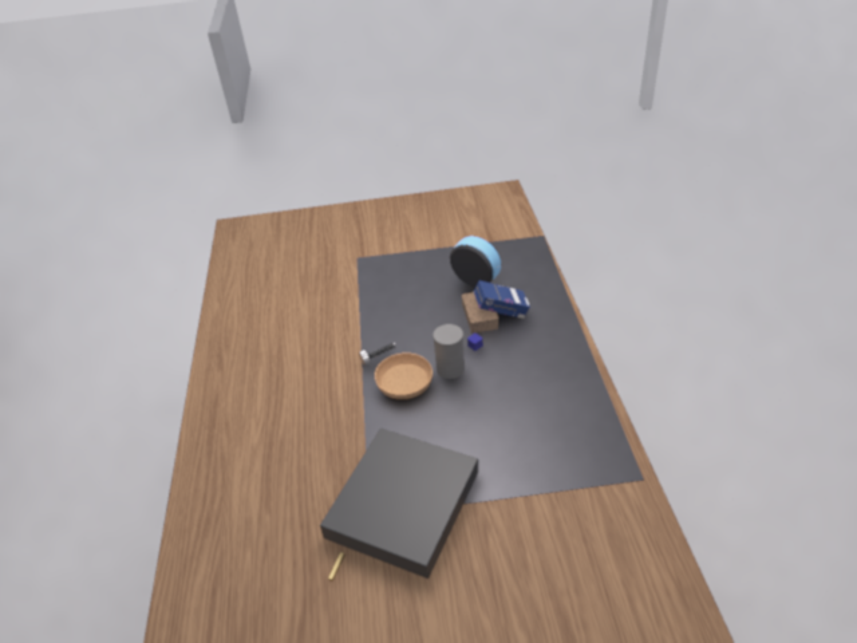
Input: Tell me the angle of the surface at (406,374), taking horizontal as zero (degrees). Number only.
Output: 0
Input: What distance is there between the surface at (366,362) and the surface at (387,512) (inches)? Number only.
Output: 11.0
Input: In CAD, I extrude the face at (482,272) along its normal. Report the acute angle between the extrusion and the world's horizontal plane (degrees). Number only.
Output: 0
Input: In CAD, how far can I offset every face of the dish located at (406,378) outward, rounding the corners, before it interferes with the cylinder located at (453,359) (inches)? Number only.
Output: 0.4
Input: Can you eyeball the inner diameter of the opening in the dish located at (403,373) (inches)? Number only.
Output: 3.2
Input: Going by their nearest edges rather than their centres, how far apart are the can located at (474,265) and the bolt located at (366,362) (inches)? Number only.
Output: 7.5
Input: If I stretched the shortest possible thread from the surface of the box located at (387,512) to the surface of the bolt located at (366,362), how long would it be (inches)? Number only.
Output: 5.7
